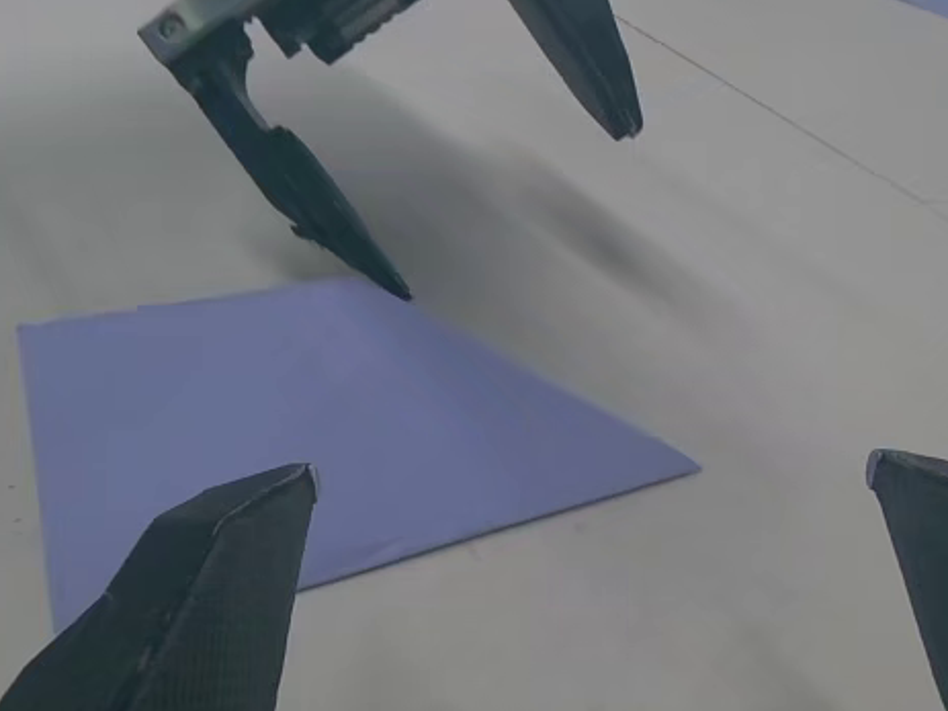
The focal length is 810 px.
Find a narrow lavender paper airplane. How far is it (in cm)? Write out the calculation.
Position in the image: (437, 443)
Edge pixels: (38, 478), (561, 390)
Span in the image = √((561 − 38)² + (478 − 390)²) = 530 px
Actual span ≈ 12.3 cm
Depth = focal length × actual span / span in the image = 810 × 12.3 / 530 = 18.8 cm
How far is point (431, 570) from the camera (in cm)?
16.7
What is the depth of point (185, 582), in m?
0.067
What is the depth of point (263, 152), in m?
0.212
